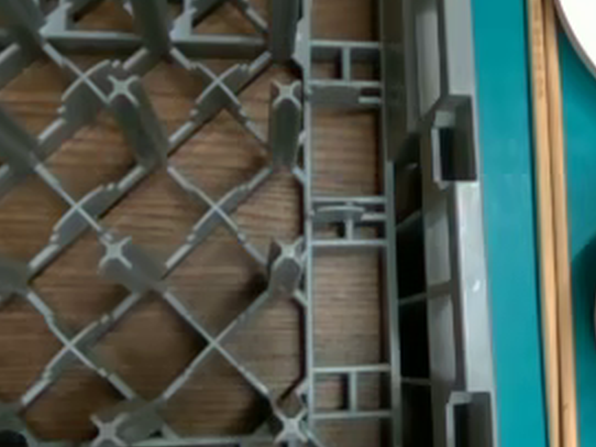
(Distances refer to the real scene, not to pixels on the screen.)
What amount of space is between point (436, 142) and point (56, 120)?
0.520ft

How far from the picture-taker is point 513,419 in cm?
30.8

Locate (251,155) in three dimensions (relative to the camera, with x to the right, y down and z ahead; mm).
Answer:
(-19, -30, 321)

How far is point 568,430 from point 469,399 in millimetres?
118

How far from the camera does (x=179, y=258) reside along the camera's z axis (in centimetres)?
30.4

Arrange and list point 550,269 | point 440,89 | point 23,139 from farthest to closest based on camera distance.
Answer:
point 550,269 > point 23,139 > point 440,89

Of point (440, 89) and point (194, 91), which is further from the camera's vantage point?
point (194, 91)

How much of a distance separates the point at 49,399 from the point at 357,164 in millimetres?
160

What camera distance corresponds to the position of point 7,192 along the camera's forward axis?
1.027ft

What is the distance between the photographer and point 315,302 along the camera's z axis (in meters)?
0.306

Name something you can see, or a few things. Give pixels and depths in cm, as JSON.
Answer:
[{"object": "rack", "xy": [5, 153], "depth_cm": 28.4}]

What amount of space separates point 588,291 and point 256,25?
194 mm

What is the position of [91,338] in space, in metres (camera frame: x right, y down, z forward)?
(-0.081, 0.046, 0.296)

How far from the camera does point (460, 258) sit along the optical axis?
21.9cm

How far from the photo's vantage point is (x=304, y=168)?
0.310 meters

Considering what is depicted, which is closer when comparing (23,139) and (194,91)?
(23,139)

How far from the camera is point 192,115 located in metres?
0.311

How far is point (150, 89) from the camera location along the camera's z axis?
1.058 feet
